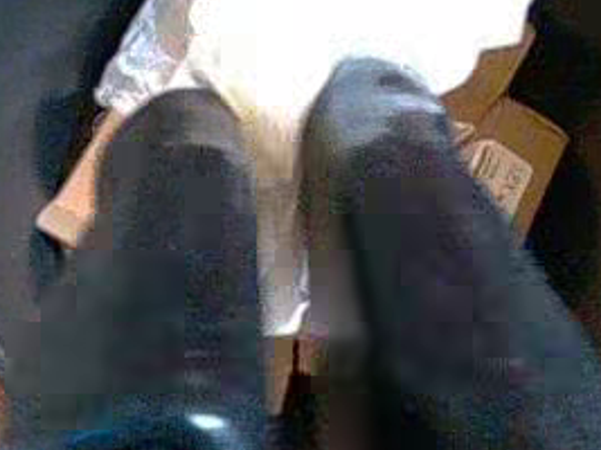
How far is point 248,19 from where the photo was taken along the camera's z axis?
10.2 centimetres

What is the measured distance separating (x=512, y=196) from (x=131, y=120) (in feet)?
1.058

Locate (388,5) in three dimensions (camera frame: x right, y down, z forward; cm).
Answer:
(1.0, -2.6, 10.7)

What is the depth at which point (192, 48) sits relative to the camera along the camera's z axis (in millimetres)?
101

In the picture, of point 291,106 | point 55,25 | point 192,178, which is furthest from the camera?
point 55,25

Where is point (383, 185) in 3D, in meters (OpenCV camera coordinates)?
(0.006, -0.003, 0.070)

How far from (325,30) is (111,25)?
32.1 centimetres

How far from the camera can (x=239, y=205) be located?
2.69 inches

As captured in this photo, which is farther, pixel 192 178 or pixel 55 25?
pixel 55 25

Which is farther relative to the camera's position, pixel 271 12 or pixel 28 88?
pixel 28 88

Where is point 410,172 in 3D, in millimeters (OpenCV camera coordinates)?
(9, -4, 71)

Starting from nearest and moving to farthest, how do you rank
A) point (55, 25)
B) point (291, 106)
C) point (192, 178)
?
point (192, 178), point (291, 106), point (55, 25)

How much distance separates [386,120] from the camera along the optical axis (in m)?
0.080

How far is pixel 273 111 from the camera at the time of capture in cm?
9.6

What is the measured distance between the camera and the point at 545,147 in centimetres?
38.7

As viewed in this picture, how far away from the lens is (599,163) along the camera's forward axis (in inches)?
14.24

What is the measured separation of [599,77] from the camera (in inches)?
13.88

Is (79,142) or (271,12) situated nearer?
(271,12)

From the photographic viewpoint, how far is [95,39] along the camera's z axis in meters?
0.399

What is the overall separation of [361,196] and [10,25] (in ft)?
1.013

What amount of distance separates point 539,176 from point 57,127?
21.3cm

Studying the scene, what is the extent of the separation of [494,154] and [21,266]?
20.4 centimetres
